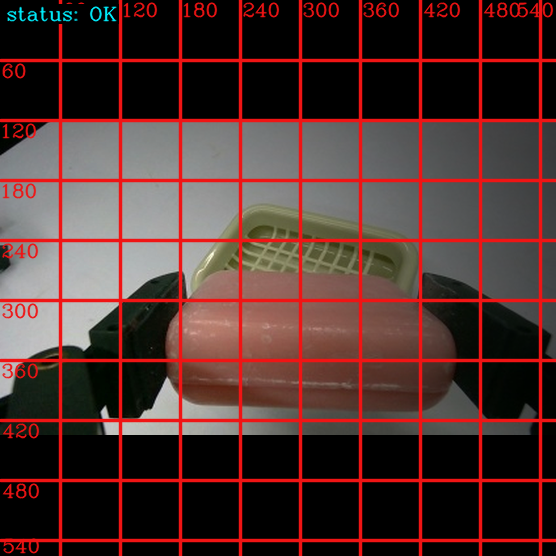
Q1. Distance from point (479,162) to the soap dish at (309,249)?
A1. 6.3 inches

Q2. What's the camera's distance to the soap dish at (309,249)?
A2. 7.5 inches

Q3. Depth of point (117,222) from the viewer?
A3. 11.0 inches

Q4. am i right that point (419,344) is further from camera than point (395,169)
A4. Nope

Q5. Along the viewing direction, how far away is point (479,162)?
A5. 8.8 inches

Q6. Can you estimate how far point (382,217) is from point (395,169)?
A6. 2.2 inches

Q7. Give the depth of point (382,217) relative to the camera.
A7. 8.4 inches

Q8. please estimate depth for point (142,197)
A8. 11.5 inches

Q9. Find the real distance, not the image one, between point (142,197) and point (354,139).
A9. 8.7 inches

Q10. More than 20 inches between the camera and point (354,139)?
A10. Nope

